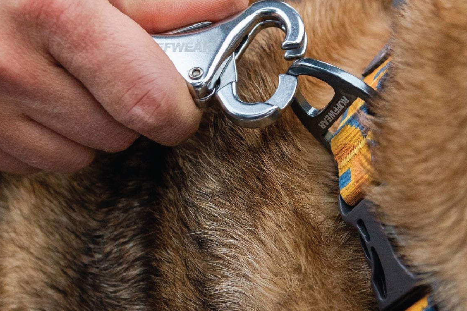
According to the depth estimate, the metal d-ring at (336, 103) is 27.9 cm from the camera.
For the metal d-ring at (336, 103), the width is 2.7 cm.
